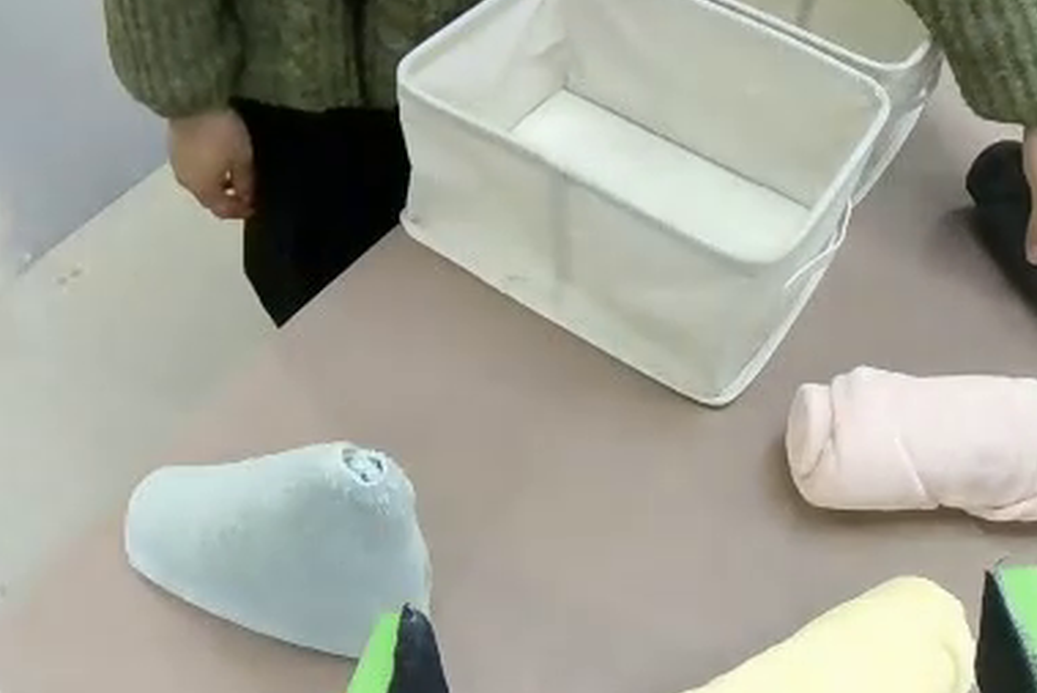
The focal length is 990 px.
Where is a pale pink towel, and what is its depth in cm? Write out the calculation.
Location: (997, 447)
Edge pixels: (946, 505), (955, 376)
Span in pixels = √((955 - 946)² + (505 - 376)²) = 129 px
Physical span ≈ 8.0 cm
Distance = focal length × physical span / span in pixels = 990 × 8.0 / 129 = 61.4 cm
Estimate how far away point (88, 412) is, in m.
1.557
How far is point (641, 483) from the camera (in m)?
0.614
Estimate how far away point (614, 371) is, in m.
0.661
